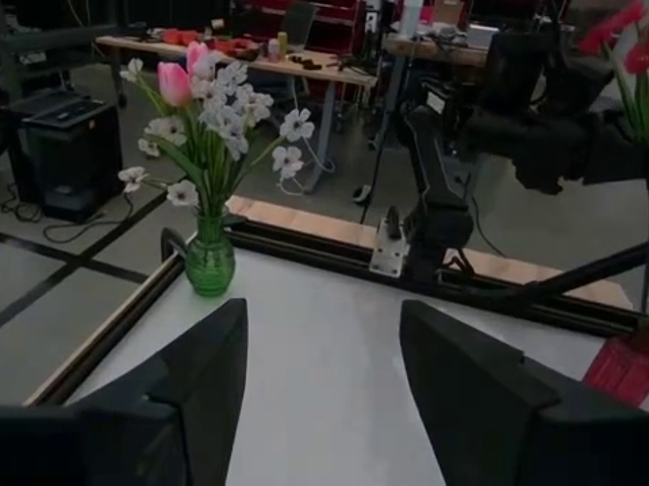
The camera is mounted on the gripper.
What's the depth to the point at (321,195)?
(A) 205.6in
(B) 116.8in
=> (B) 116.8in
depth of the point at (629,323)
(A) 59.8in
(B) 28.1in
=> (B) 28.1in
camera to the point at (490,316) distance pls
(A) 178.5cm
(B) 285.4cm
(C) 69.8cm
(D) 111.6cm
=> (C) 69.8cm
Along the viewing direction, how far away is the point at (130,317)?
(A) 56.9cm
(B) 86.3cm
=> (A) 56.9cm
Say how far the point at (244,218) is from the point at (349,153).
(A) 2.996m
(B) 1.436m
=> (A) 2.996m
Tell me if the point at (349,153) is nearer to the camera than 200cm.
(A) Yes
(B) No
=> (B) No
